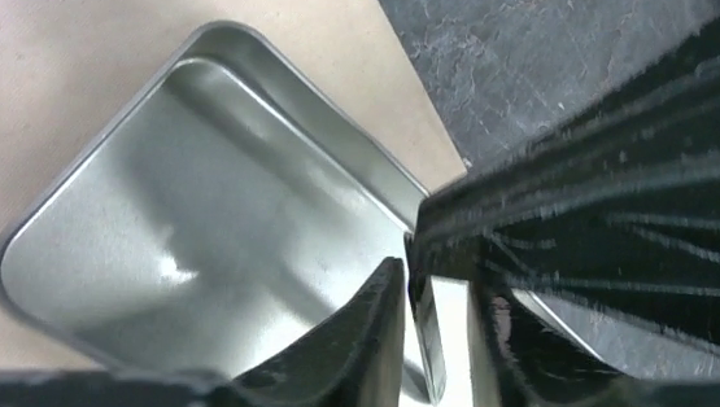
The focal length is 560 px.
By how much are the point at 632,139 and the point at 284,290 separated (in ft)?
0.410

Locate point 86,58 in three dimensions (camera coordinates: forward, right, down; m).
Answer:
(0.159, -0.071, -0.038)

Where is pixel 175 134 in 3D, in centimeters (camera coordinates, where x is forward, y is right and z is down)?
(17.0, -5.2, -2.0)

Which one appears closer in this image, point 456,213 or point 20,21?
point 456,213

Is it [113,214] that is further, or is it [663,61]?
[113,214]

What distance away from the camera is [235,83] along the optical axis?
0.180 m

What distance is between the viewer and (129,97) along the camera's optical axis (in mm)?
164

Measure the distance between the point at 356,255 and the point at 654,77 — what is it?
0.415ft

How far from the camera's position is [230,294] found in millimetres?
173

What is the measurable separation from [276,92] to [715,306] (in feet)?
0.456

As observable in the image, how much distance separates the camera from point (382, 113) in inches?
8.11

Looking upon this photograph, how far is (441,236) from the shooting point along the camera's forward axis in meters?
0.103

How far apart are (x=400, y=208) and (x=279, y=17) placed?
0.076 metres

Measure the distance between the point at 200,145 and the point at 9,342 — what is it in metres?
0.067

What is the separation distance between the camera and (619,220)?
91mm

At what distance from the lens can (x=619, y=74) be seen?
11.64 inches

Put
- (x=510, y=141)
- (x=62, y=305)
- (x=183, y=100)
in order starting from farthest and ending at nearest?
(x=510, y=141) > (x=183, y=100) > (x=62, y=305)

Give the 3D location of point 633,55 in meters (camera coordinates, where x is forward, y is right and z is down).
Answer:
(0.305, 0.159, -0.086)

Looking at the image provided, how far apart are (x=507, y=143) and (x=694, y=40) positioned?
161 millimetres

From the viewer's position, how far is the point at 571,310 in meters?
0.256

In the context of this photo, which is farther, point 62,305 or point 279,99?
point 279,99

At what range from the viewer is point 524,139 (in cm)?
25.0

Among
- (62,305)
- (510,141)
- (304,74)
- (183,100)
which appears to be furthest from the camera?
(510,141)
